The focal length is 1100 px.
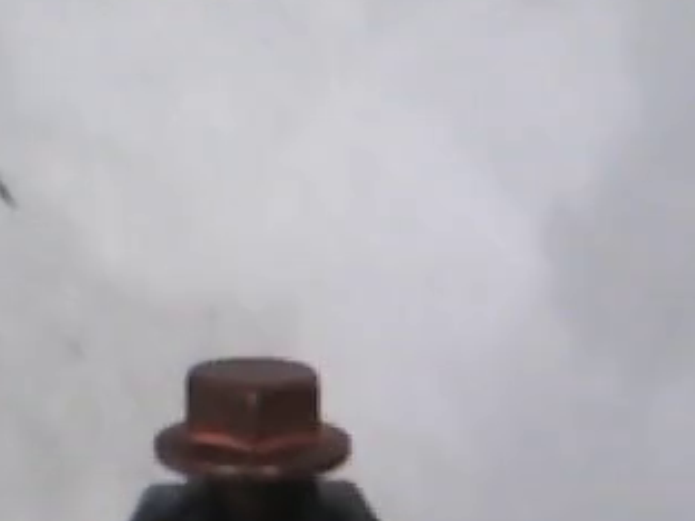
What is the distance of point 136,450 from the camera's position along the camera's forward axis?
247mm

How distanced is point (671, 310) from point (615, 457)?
0.04 metres

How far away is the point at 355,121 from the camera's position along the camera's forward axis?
0.27 m

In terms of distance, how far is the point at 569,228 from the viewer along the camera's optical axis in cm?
28.0

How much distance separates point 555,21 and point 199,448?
0.21 m

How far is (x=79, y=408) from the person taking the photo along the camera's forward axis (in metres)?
0.24

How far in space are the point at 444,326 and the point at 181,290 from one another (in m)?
0.06

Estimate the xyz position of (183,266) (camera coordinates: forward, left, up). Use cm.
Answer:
(25.6, 3.9, -0.1)

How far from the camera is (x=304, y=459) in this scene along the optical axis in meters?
0.10

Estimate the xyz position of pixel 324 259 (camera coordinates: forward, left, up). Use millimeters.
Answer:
(265, 6, 0)

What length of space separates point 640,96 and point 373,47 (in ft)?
0.23

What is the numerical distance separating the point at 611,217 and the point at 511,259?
0.03m

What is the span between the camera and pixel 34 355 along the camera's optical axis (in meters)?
0.24

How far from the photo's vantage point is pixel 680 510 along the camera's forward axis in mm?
275

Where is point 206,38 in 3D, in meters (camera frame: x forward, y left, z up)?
(0.265, 0.034, 0.054)

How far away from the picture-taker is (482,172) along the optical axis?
277 mm

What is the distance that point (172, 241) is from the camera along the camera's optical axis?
0.842 ft
